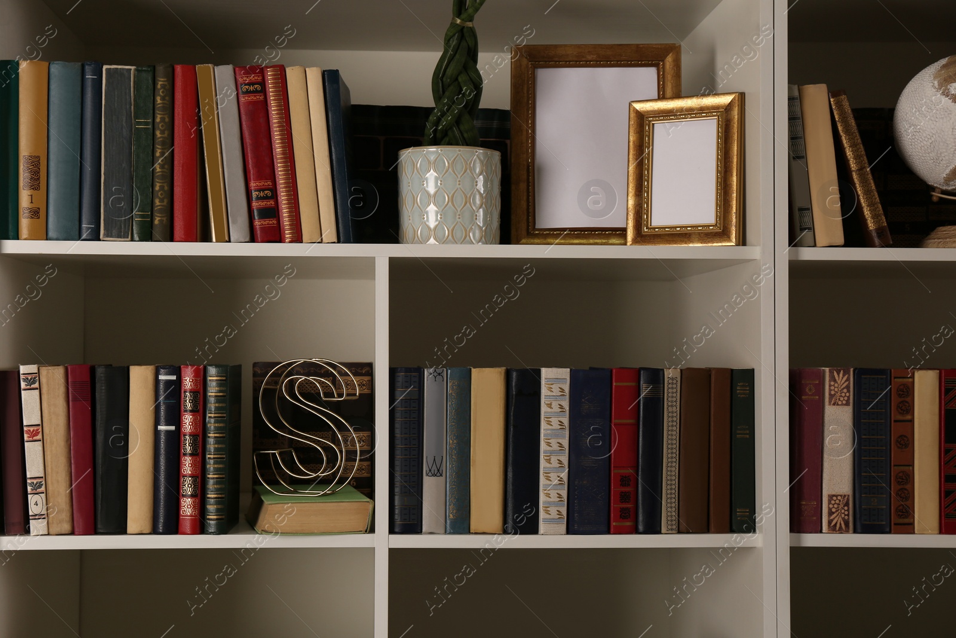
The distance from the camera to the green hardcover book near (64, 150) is 1.20 m.
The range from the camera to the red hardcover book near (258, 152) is 1.23 m.
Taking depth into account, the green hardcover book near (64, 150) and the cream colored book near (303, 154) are 0.27 m apart.
